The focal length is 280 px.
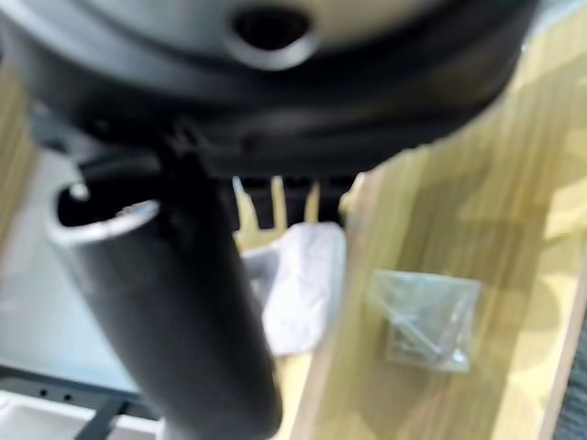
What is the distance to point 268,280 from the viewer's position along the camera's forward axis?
158mm

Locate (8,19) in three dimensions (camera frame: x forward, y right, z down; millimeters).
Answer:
(37, -40, -30)

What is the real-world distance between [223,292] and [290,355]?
0.357ft

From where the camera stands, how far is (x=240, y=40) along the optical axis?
4.3cm

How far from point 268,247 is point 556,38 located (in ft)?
1.024

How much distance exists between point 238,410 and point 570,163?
0.280 meters

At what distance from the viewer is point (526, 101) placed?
0.827ft

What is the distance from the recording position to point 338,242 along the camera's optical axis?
16.1cm

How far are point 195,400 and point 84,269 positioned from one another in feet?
0.153

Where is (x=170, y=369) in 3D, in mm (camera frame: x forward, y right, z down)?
(70, -30, 35)

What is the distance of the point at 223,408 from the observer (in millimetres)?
81

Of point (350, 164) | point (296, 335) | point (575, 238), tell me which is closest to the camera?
point (350, 164)

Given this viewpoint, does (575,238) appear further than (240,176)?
Yes

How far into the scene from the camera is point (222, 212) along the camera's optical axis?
2.74 inches

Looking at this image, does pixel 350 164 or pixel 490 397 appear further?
pixel 490 397

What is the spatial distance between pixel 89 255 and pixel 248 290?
0.038 meters

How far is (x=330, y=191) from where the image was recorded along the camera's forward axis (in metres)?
0.128

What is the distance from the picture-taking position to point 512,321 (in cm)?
21.9

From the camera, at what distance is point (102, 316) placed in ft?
0.203

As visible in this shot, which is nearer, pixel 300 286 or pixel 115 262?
pixel 115 262

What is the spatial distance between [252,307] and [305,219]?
0.088 m

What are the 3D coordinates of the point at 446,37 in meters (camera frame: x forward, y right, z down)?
(0.044, 0.025, -0.031)

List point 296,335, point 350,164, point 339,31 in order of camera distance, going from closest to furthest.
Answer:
1. point 339,31
2. point 350,164
3. point 296,335
